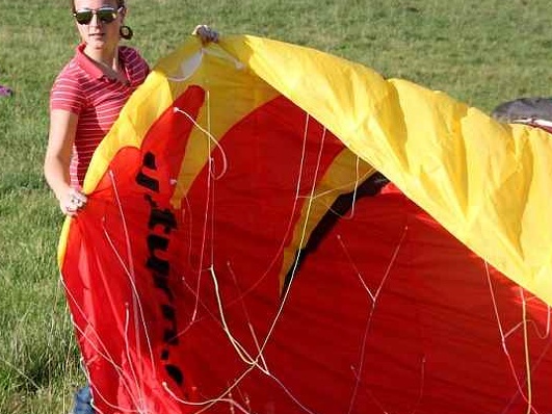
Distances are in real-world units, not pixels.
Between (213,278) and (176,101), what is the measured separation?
0.76 meters

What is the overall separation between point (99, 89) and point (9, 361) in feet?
4.72

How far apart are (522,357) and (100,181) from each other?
2.26 metres

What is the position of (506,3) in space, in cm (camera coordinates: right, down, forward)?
(438, -386, 3772)

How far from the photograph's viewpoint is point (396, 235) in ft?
28.7

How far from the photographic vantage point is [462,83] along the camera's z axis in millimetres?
24596

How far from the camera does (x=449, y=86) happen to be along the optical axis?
2424cm

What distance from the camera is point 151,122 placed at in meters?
6.69

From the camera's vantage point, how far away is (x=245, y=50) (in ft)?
24.1

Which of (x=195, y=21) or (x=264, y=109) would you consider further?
(x=195, y=21)

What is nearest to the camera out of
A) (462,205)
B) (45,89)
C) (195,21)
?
(462,205)

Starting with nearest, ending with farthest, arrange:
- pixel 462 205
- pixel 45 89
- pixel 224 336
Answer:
pixel 462 205 → pixel 224 336 → pixel 45 89

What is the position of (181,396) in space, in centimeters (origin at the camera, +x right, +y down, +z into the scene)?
(-32, 64, 668)

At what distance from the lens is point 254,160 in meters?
8.18

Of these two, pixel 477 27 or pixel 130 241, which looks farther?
pixel 477 27

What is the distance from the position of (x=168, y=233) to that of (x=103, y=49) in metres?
0.72

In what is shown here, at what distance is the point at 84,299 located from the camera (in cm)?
647

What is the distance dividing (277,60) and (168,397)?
133cm

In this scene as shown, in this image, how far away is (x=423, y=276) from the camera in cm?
853

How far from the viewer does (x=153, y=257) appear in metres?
6.86

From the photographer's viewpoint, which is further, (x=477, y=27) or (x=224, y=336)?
(x=477, y=27)

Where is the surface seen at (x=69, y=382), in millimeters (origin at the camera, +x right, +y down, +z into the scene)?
(-783, 663, 7537)

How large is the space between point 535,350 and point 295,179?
1.35 m
